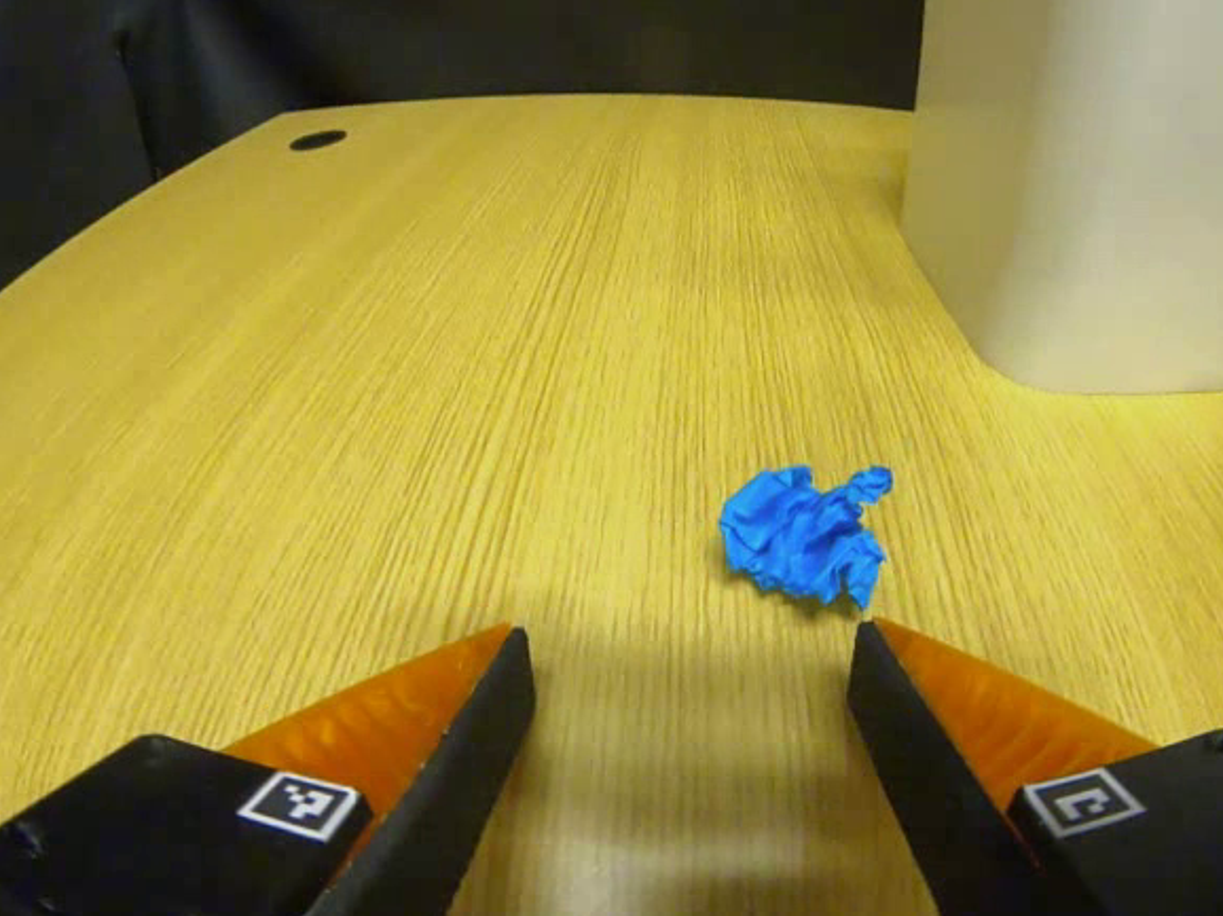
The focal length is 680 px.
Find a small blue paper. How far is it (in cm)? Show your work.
Pixel: (807, 551)
Endpoints: (720, 522), (875, 539)
Size in the image = √((875 − 720)² + (539 − 522)²) = 156 px
Physical size ≈ 4.2 cm
Depth = focal length × physical size / size in the image = 680 × 4.2 / 156 = 18.3 cm
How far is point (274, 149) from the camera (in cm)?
48.7
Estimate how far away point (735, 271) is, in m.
0.32
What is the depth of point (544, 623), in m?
0.16
